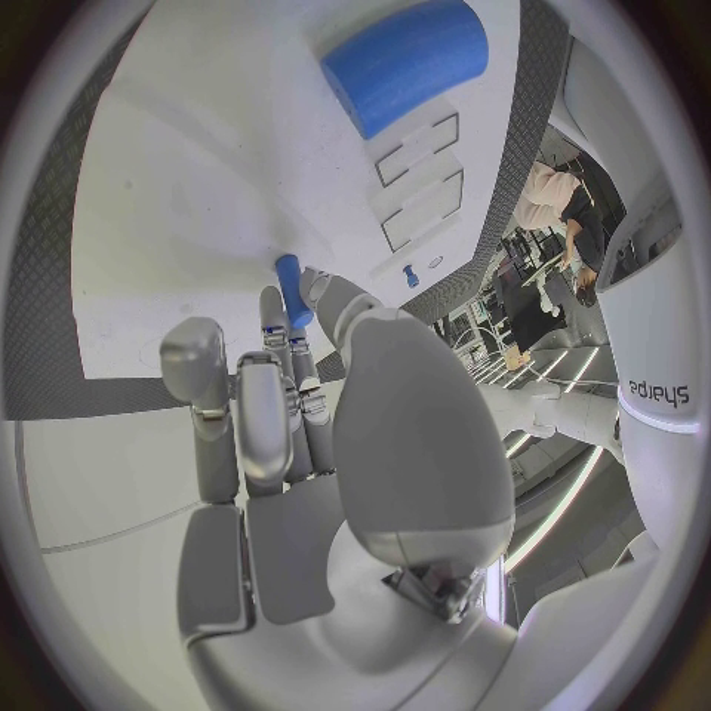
Input: How far would I have to move to get from the spot at (393, 148) to the board at (193, 178) in a straight line, in cm?
Output: roughly 11 cm
Input: Does the board at (193, 178) lie beyond 14 cm of the camera? Return a boolean.
Output: False
Input: Does the spot at (353, 166) appear closer to the camera than the spot at (251, 157) in this picture? Return a boolean.
Output: False
Input: Are the camera and the spot at (254, 236) less than 5 cm apart? Return a boolean.
Output: False
Input: Looking at this photo, what's the depth of the peg at (295, 289), in cm?
Output: Looks like 12 cm.
Input: What's the as-the-crow-flies distance from the spot at (251, 157) to the peg at (295, 289), in cm?
Output: Around 7 cm, point to point.
